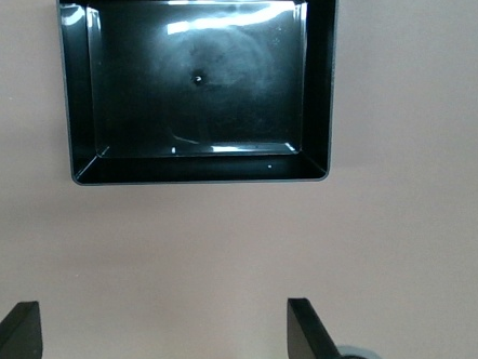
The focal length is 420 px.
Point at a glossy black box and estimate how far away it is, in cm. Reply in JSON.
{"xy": [200, 78], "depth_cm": 59.4}
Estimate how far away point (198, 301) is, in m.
0.67
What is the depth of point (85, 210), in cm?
64.1
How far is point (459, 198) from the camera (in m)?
0.62
